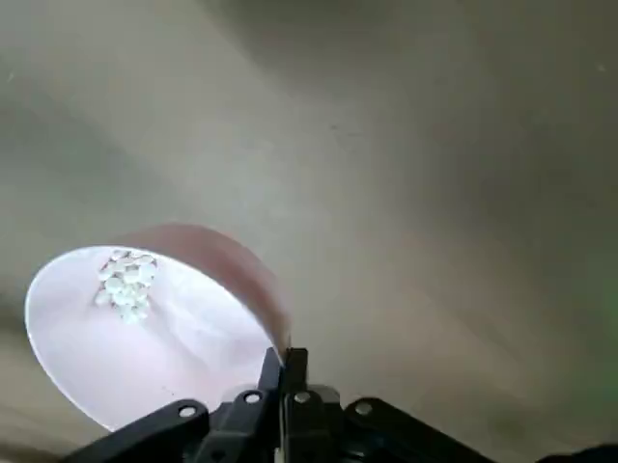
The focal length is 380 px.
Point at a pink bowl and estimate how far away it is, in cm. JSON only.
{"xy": [213, 322], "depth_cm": 20.1}
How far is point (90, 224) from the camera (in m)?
0.368
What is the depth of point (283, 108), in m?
0.285
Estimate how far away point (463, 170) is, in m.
0.314
